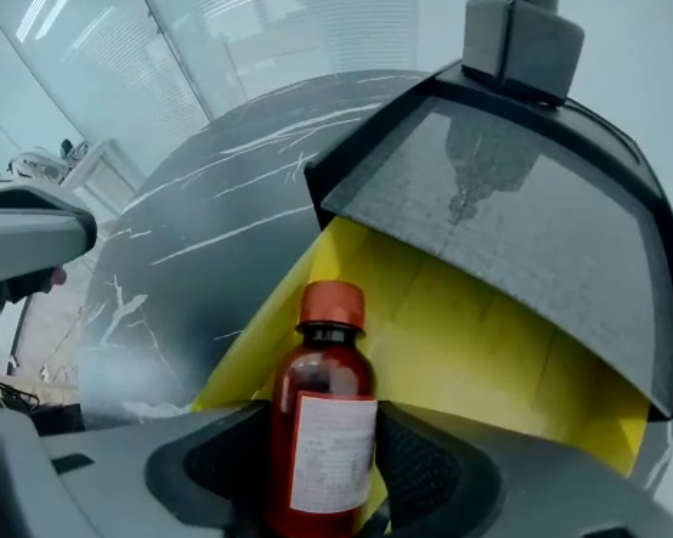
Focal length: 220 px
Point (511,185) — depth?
The depth is 9.2 cm.
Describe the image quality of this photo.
The photo is somewhat soft, with a cool bluish tint and wide-angle distortion.
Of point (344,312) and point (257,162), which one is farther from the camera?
Point (257,162) lies farther out.
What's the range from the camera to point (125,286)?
Close to 18.1 cm.
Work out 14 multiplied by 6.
14 multiplied by 6 is 84.
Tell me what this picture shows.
A robot gripper holds a capped bottle near a yellow-lined container with a dark-framed lid, on a dark round table with white veining.
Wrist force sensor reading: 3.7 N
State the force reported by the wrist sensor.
The wrist sensor reports a force of 3.7 N.
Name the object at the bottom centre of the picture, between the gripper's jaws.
It is a reddish-brown bottle with a cap and a pale label.
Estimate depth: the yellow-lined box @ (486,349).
Depth: 10.0 cm.
